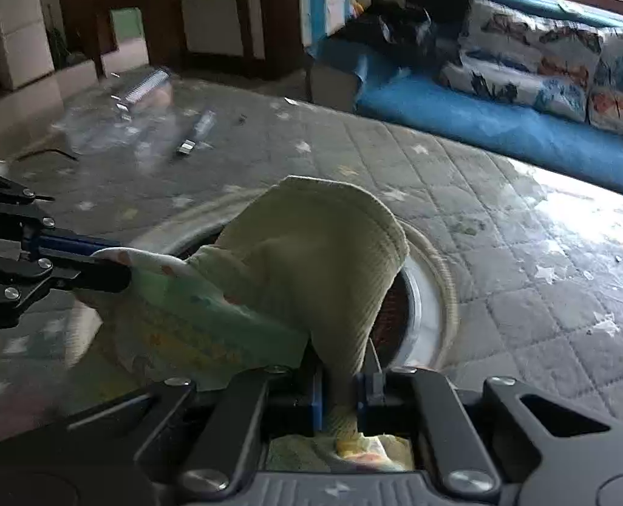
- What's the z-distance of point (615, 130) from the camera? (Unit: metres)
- That's 1.310 metres.
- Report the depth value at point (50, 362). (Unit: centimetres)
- Around 31.8 centimetres.
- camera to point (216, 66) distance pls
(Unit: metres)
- 2.963 metres, roughly.
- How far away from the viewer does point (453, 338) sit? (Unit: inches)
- The depth is 12.5 inches.
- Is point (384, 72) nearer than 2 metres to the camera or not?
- Yes.
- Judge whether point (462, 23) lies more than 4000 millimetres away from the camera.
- No.
